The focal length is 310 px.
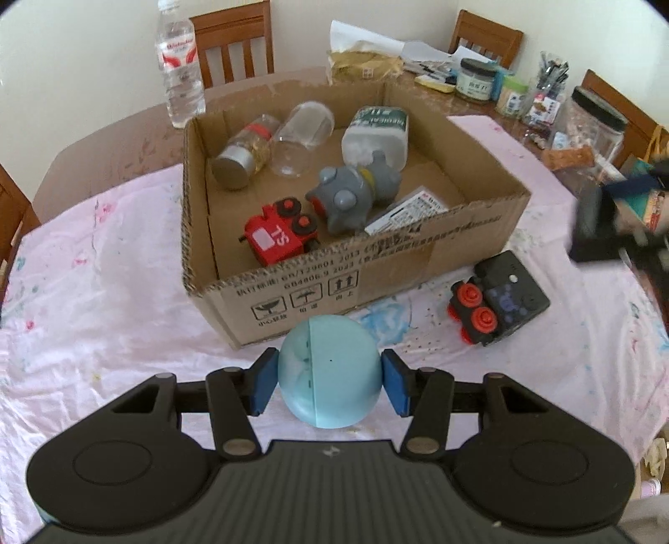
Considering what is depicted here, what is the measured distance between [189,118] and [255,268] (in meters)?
0.335

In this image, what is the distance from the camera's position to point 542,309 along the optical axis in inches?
8.74

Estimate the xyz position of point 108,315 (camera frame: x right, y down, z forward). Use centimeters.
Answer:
(-19.3, 2.9, 21.9)

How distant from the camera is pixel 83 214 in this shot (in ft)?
0.961

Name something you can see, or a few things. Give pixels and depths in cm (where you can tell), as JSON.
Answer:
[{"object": "red toy train car", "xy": [278, 239], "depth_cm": 21.5}, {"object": "green label", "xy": [385, 118], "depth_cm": 28.9}, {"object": "open brown cardboard box", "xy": [293, 289], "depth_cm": 17.6}, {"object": "grey plastic toy animal", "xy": [351, 195], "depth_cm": 22.8}, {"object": "metal-lidded glass jar", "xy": [243, 157]}, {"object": "pink patterned cloth", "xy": [105, 301], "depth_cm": 22.7}]

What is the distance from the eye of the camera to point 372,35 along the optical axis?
1.271ft

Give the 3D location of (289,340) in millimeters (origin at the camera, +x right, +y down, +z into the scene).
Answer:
(-20, 28, 144)

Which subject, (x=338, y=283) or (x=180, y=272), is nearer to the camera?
(x=338, y=283)

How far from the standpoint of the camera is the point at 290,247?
0.695 feet

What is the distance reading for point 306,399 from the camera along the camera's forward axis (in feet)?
0.422

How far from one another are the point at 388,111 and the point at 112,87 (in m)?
1.162

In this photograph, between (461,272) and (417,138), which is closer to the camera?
(461,272)

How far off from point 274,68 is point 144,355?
4.121 feet

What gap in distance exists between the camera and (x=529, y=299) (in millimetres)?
226

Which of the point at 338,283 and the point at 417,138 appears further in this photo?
the point at 417,138

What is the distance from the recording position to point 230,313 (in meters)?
0.171

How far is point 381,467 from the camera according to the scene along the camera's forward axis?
0.176 feet

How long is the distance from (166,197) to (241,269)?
15.7cm
